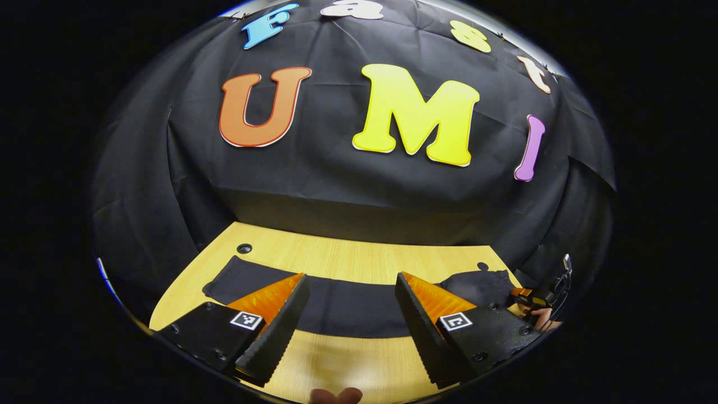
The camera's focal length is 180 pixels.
camera distance: the surface at x=391, y=339 less than the surface at x=281, y=96? Return a boolean. -> True
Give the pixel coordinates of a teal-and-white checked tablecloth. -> Can't see any teal-and-white checked tablecloth
